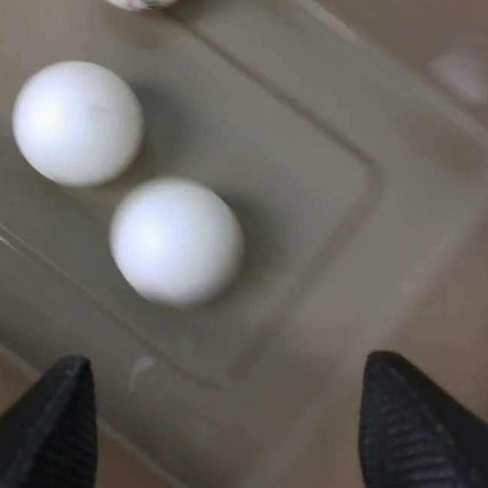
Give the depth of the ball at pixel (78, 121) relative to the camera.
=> 21 cm or so.
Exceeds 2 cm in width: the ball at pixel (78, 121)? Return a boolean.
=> true
